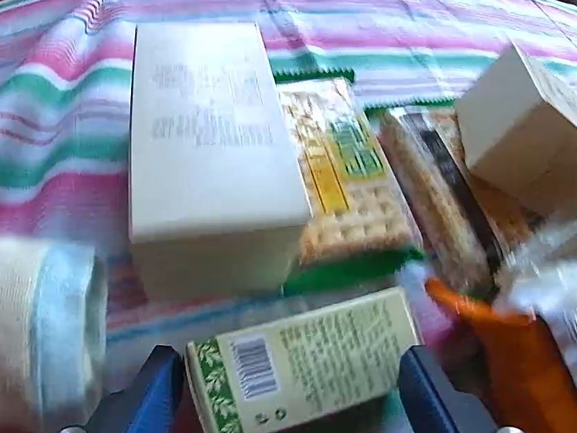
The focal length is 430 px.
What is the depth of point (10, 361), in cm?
8.6
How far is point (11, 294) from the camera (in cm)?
9.0
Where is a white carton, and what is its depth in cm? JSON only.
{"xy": [209, 143], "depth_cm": 12.0}
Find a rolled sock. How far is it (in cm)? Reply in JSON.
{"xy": [1, 324], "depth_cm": 8.7}
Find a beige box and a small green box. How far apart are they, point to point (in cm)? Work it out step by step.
Beige box: pixel (542, 130), depth ≈ 14.6 cm
Small green box: pixel (306, 372), depth ≈ 11.3 cm
Gap in the image plane ≈ 12.6 cm
Depth gap = 14.6 − 11.3 = 3.3 cm
Straight-line distance = √(gap in the image plane² + depth gap²) = √(12.6² + 3.3²) = 13.0 cm
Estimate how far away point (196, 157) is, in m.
0.12
